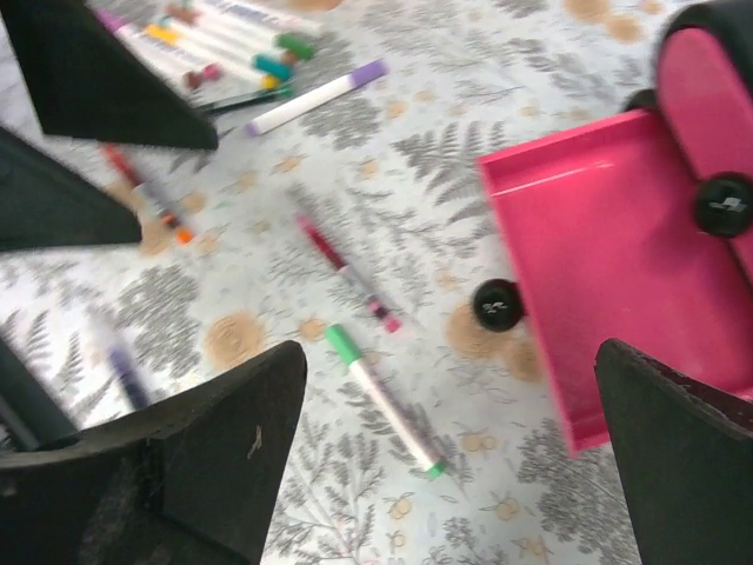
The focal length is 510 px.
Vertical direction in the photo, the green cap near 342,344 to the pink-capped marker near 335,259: up.
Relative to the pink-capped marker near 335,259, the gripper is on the right.
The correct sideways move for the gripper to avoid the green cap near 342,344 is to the right.
